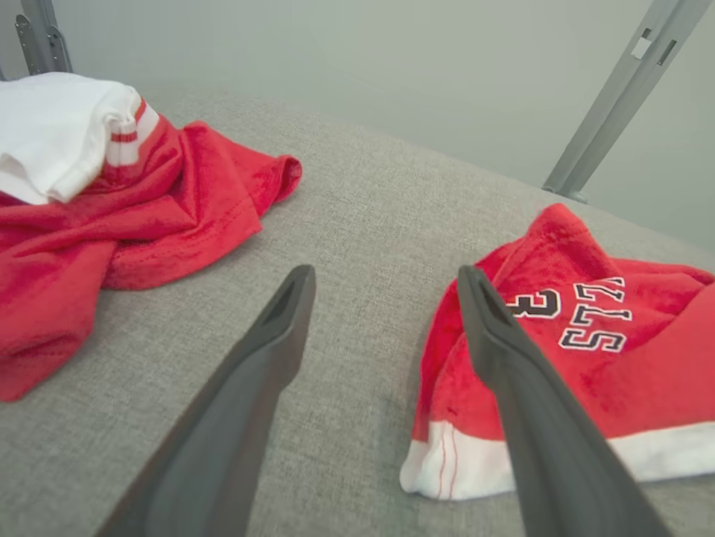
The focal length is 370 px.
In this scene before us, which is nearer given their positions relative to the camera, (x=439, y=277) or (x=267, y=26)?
(x=439, y=277)

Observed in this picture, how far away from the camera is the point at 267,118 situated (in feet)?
1.010

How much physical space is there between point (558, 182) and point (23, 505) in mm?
723

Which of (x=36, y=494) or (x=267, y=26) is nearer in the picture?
(x=36, y=494)

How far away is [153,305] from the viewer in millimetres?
155

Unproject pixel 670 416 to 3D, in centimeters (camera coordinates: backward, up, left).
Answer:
(-13.2, -5.7, -12.1)

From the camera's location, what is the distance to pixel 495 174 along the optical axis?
1.071ft

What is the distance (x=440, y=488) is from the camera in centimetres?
12.5

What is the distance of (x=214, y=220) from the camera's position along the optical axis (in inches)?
6.98

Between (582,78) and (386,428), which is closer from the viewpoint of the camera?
(386,428)

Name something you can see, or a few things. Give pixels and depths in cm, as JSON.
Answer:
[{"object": "garment", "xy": [643, 359], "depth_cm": 14.4}]

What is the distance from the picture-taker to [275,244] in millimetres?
192

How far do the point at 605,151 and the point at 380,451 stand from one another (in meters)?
0.650

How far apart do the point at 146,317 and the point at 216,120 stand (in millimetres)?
194

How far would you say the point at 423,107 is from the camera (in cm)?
59.9

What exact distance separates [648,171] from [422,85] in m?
0.406

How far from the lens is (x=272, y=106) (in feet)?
1.095

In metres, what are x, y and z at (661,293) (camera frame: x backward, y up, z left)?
(-0.171, -0.013, -0.151)
